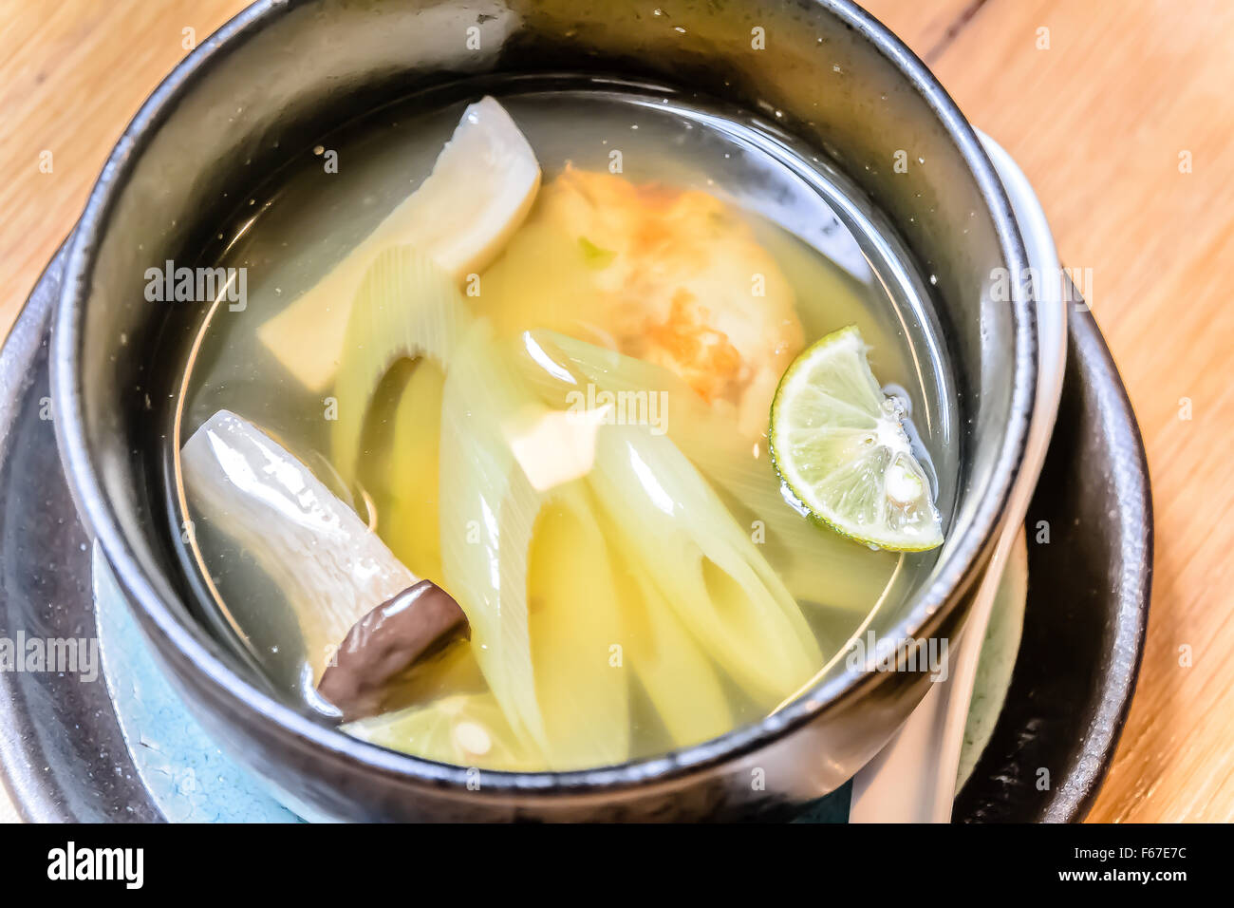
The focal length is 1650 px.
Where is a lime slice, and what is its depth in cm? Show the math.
Location: (850, 448)
Edges: (802, 354), (904, 550)
Span in the image = √((904 - 802)² + (550 - 354)²) = 221 px
True span ≈ 2.8 cm
Distance = focal length × true span / span in the image = 1650 × 2.8 / 221 = 20.9 cm
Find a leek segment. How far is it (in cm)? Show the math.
Location: (488, 521)
Edges: (469, 332), (521, 736)
Span in the image = √((521 - 469)² + (736 - 332)²) = 407 px
True span ≈ 5.1 cm
Distance = focal length × true span / span in the image = 1650 × 5.1 / 407 = 20.7 cm
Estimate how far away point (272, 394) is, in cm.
21.9
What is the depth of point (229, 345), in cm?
22.4
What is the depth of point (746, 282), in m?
0.226
